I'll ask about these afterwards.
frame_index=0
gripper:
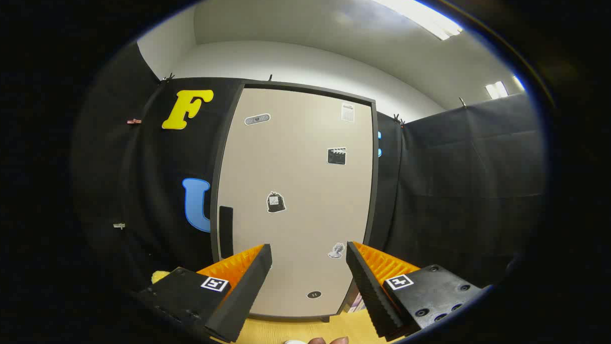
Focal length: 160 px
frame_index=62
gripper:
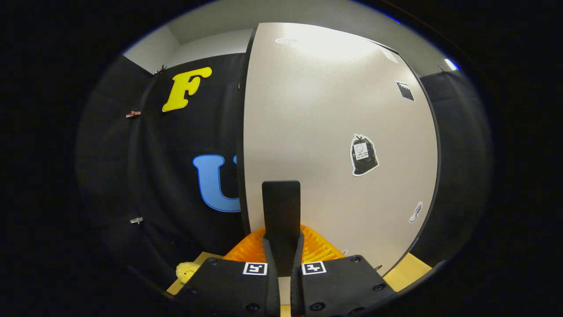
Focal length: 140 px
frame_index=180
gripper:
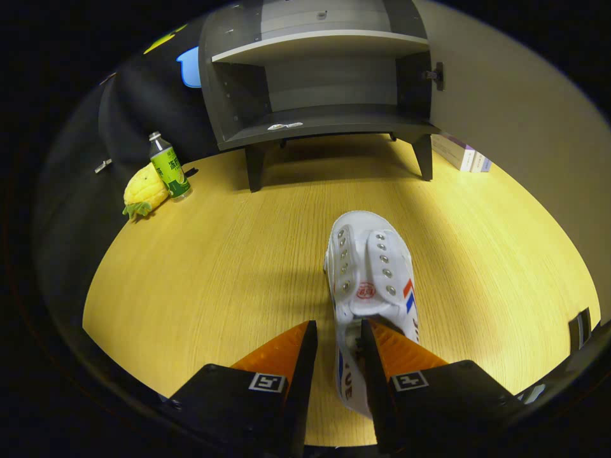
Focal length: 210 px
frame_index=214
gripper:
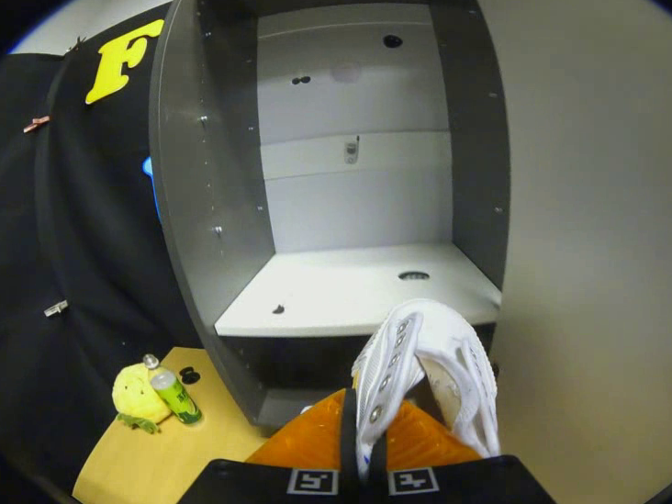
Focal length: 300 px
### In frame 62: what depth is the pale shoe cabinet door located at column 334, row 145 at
It's about 16.9 centimetres away.

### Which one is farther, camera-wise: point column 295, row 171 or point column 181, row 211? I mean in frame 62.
Point column 181, row 211, it's more distant.

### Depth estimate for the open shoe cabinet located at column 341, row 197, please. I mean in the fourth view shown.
Close to 51.7 centimetres.

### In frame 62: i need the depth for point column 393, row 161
Point column 393, row 161 sits about 17.4 centimetres away.

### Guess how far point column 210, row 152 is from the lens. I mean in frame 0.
I'd say 75.9 centimetres.

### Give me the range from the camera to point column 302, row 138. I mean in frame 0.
37.8 centimetres.

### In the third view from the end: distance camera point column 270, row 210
I'd estimate 12.5 centimetres.

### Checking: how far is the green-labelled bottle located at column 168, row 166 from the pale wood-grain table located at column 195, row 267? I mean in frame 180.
~30.8 centimetres

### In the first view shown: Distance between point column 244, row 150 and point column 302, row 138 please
Around 13.9 centimetres.

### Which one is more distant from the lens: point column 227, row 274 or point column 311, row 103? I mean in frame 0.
Point column 311, row 103 lies farther out.

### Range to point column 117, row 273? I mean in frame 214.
69.4 centimetres or so.

